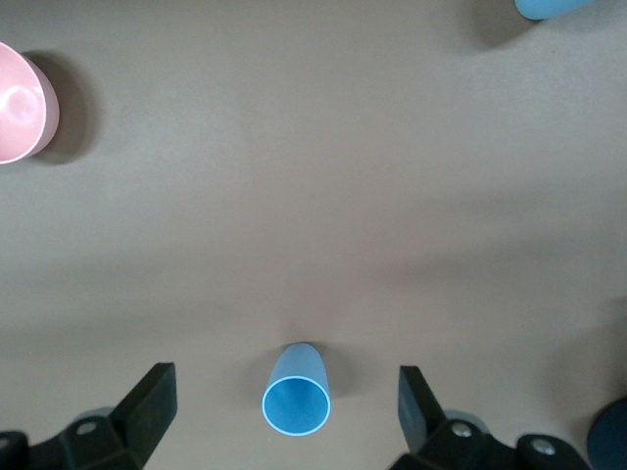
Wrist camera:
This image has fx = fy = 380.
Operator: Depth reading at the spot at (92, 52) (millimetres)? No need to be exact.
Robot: 450 millimetres or so.
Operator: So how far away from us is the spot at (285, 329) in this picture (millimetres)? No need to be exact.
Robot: 520 millimetres.
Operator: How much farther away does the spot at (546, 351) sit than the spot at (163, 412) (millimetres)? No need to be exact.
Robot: My estimate is 374 millimetres.
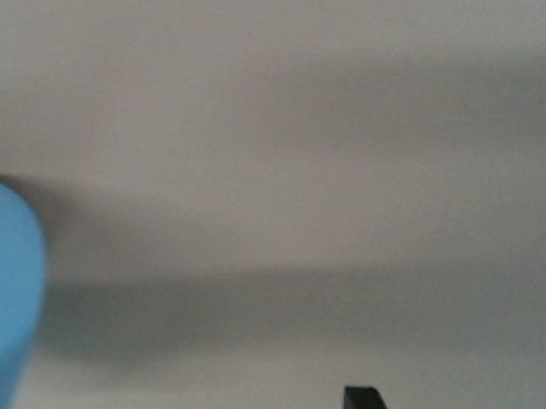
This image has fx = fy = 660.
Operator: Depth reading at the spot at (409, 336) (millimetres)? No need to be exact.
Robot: 264 millimetres or so.
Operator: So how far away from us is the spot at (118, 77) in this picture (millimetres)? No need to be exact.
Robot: 217 millimetres.
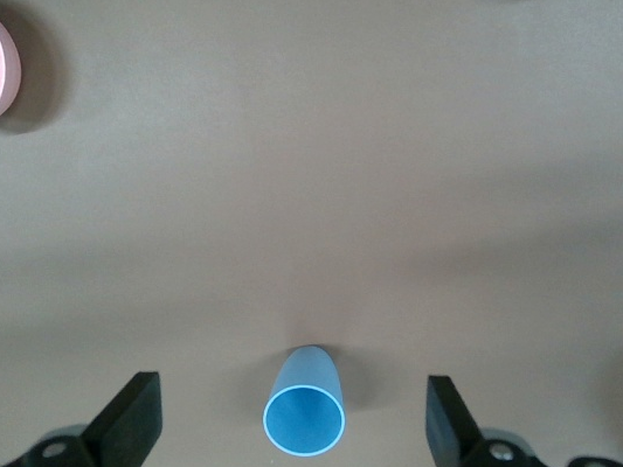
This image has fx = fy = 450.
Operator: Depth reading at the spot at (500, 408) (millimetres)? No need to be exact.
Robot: 530 millimetres or so.
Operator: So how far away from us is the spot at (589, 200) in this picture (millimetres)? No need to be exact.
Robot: 462 millimetres.
